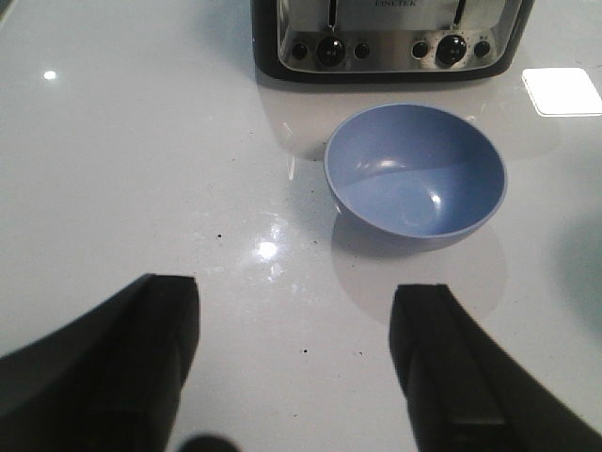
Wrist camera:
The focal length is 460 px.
(1) Would a ruler show the blue bowl as wider than 0.2 metres? (yes/no)
Solution: no
